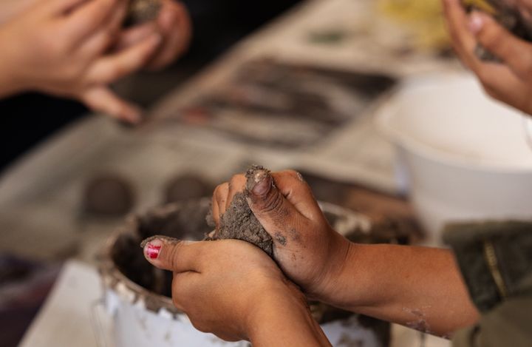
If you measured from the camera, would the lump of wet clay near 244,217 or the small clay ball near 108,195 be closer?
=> the lump of wet clay
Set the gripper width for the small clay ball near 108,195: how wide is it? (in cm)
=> 5.5 cm
